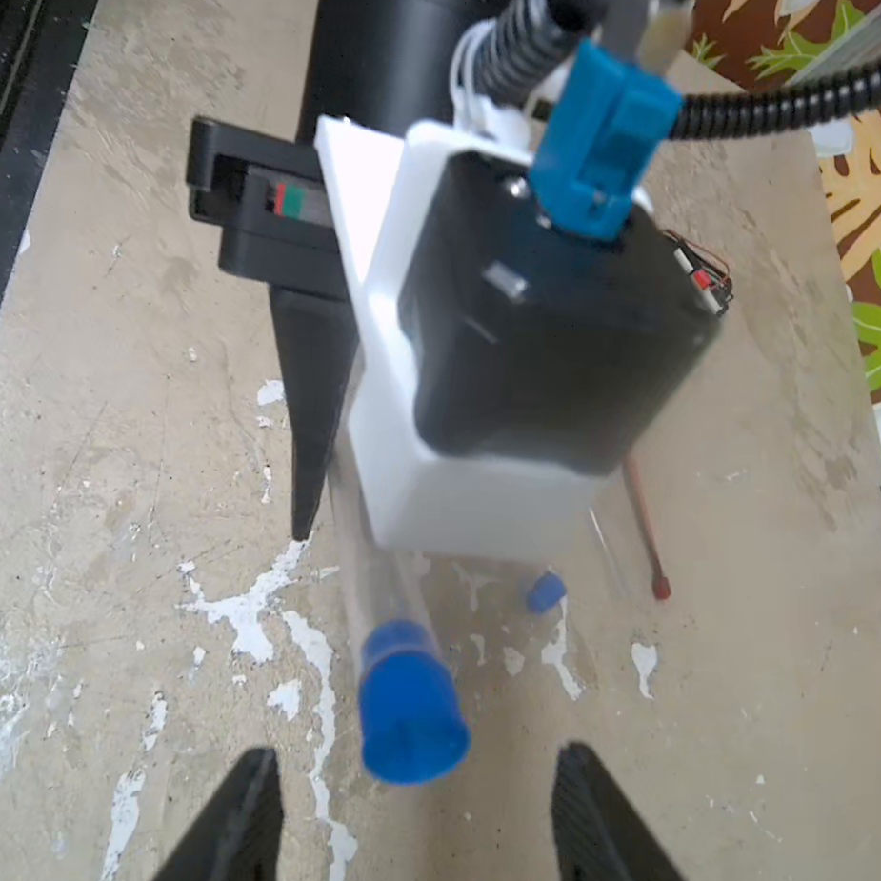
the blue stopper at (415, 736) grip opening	1.5 centimetres
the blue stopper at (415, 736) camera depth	9.6 centimetres
